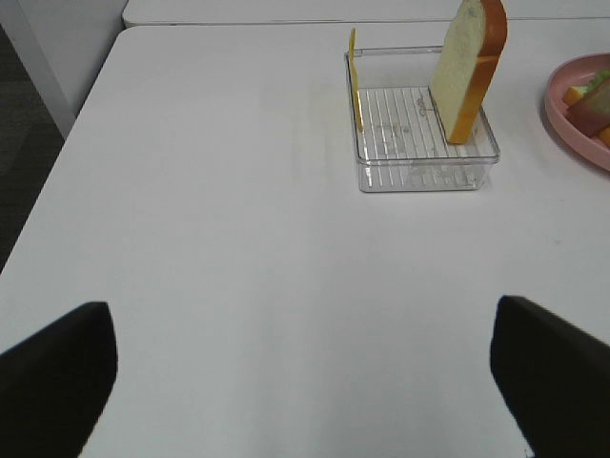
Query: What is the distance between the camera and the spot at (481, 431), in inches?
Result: That's 13.0 in.
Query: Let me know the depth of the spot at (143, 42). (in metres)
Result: 0.662 m from the camera.
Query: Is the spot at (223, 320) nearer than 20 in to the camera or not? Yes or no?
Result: Yes
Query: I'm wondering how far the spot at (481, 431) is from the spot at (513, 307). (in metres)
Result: It comes to 0.266 m.
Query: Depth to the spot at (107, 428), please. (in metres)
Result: I'd estimate 0.335 m.
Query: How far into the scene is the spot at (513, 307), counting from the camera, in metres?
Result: The depth is 0.111 m.
